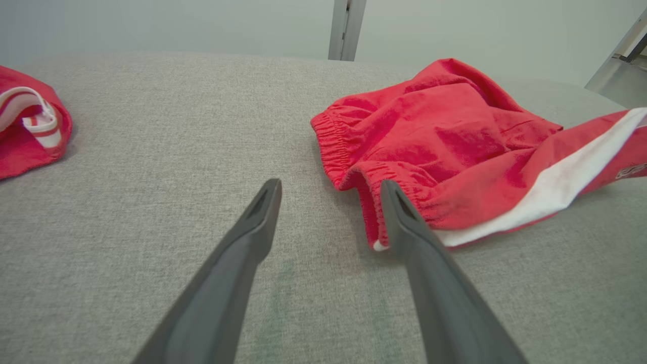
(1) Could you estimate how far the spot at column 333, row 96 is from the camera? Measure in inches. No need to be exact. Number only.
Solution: 11
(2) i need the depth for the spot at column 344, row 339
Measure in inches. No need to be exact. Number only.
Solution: 5
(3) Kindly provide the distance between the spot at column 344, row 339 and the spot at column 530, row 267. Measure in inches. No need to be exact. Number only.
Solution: 5
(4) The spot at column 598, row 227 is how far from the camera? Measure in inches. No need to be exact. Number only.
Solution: 7
